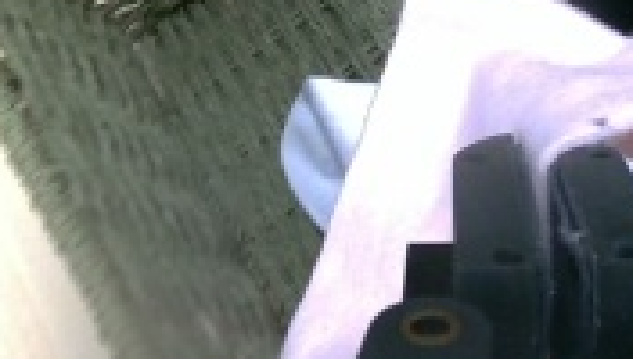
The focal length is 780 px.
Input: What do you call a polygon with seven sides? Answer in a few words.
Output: A heptagon
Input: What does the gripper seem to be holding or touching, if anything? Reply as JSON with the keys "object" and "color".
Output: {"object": "cloth", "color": "pale pinkish white"}
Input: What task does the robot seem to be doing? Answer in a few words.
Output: Handling laundry at a basket
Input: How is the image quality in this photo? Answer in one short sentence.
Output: The photo is blurry, and the palest areas are overexposed.
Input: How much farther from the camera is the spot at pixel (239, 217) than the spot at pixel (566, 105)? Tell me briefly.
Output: Close to 0.170 metres.
